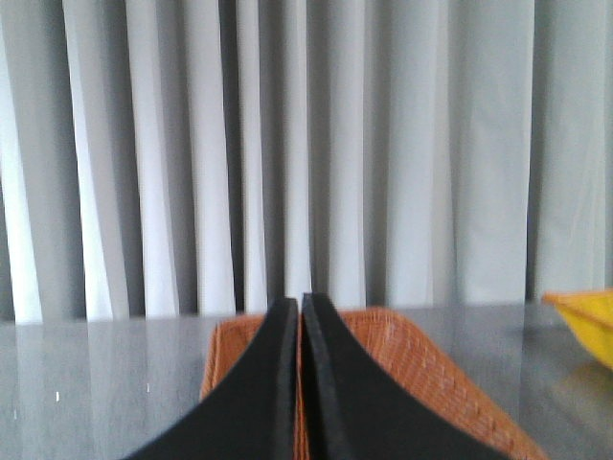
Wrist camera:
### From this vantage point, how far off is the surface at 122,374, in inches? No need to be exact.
22 inches

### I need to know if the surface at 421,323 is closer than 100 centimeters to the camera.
yes

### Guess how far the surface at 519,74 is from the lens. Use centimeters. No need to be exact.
75 centimeters

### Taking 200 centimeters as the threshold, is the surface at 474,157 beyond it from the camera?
no

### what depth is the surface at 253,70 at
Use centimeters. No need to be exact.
72 centimeters

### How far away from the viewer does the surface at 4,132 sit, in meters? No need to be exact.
0.69 meters

